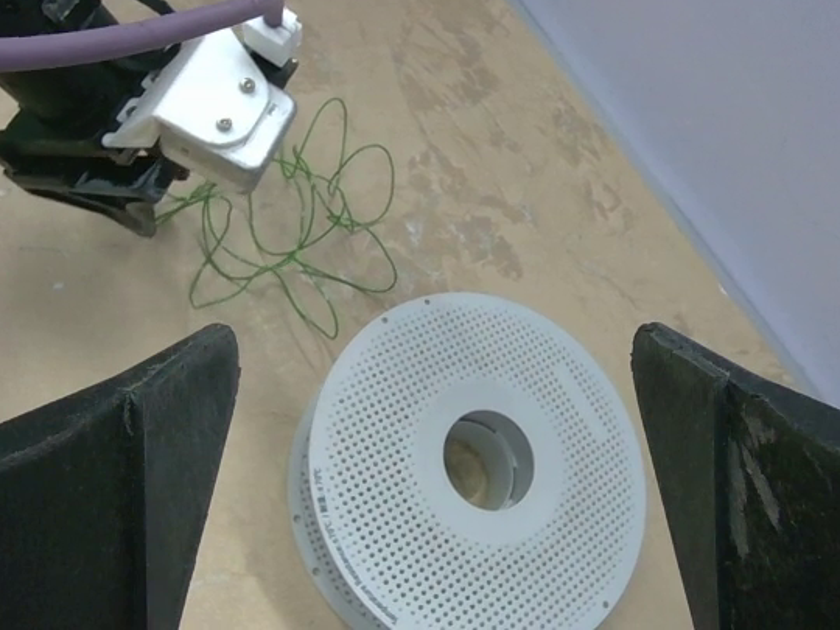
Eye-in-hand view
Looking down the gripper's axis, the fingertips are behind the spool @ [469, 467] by 0.081 m.
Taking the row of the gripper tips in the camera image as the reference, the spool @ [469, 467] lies below it.
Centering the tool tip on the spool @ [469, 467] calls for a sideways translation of 0.018 m right.
